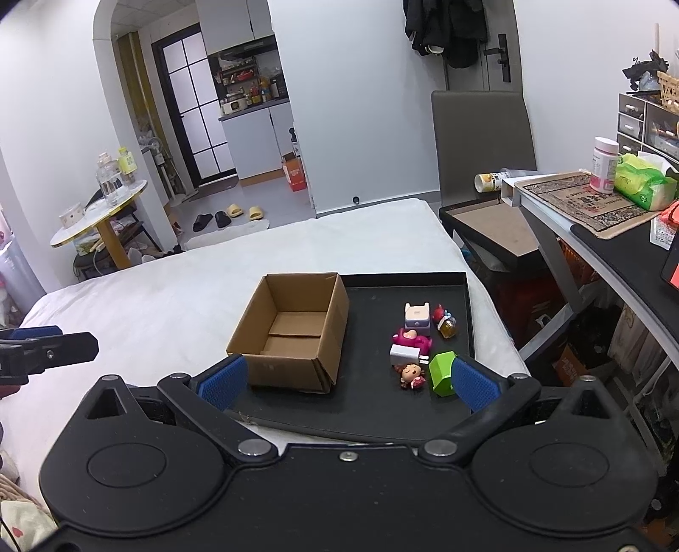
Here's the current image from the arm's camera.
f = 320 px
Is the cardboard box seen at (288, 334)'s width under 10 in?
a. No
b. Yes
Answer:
b
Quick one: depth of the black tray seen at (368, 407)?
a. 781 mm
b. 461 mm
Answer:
b
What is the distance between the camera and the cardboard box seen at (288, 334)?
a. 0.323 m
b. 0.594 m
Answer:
b
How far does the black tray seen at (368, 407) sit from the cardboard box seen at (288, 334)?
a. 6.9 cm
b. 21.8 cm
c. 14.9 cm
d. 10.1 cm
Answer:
b
